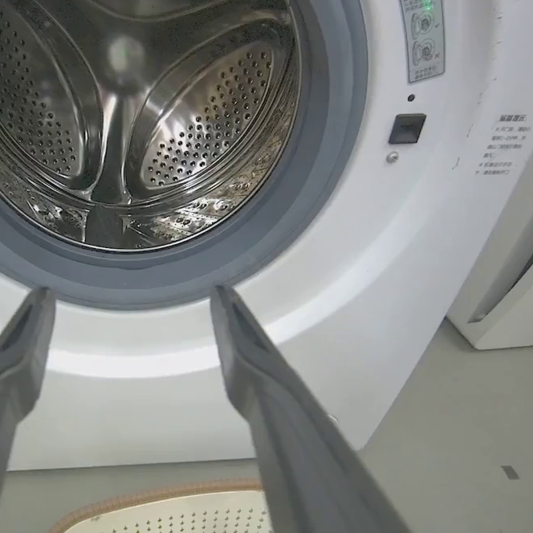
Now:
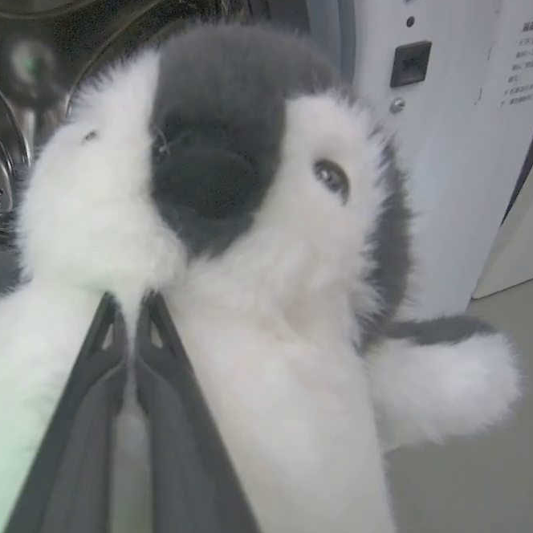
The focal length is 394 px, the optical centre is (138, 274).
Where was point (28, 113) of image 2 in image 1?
[112, 96]
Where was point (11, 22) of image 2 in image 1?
[116, 20]
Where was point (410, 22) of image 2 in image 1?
[411, 98]
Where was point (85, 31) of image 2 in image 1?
[175, 37]
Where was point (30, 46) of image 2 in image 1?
[126, 42]
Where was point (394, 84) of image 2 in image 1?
[392, 141]
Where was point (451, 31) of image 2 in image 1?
[442, 110]
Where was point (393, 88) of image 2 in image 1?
[391, 144]
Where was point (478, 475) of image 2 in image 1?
[423, 492]
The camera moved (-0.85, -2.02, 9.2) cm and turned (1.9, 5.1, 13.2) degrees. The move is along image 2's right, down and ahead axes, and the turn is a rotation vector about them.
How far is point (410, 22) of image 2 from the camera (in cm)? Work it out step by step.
In image 1: (411, 98)
Lens distortion: too large to triangulate
Depth ≈ 20.6 cm
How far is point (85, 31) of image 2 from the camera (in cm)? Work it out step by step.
In image 1: (175, 37)
Lens distortion: small
Without the rotation = (175, 37) rotated by (-1.9, -5.1, -13.2) degrees = (87, 56)
Shift in y = 56 - 31 = 25 px
Pixels from centre = 56 - 274 = -218 px
Depth = (focal length · move down - pixels from centre · move ahead) / shift = (394 · (-2.02) - (-218) · 9.2) / 25 = (-795.88 - (-2005.6)) / 25 = 1209.72 / 25 = 48.4 cm
